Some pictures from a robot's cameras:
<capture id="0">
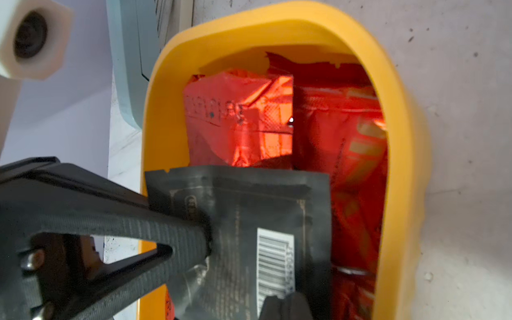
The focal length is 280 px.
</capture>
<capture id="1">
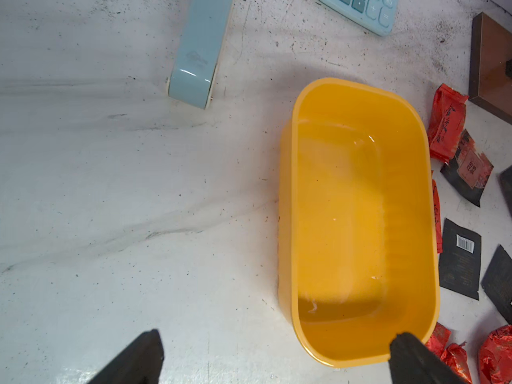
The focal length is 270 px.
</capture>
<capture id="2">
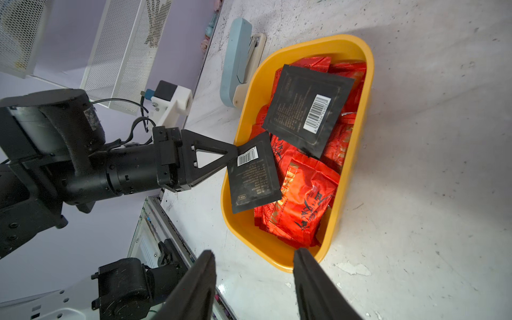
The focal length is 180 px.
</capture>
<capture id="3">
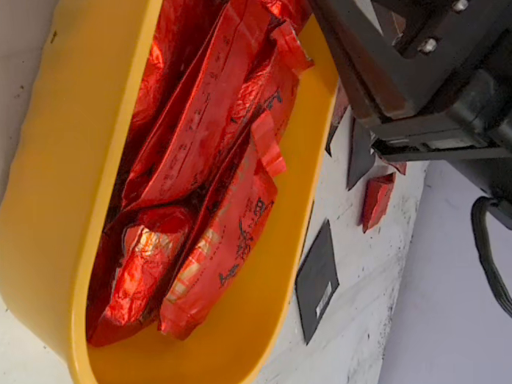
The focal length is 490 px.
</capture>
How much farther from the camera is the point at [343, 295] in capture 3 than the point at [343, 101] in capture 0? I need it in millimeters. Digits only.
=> 530
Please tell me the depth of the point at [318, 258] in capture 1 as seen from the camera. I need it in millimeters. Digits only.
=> 292
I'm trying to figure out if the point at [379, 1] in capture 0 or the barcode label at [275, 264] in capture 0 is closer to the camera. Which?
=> barcode label at [275, 264] in capture 0
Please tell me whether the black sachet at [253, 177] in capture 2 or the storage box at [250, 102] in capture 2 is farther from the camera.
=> storage box
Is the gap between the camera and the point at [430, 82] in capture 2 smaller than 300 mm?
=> Yes
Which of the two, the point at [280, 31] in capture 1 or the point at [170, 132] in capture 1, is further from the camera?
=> point at [280, 31] in capture 1
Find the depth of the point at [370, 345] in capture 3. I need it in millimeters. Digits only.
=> 766
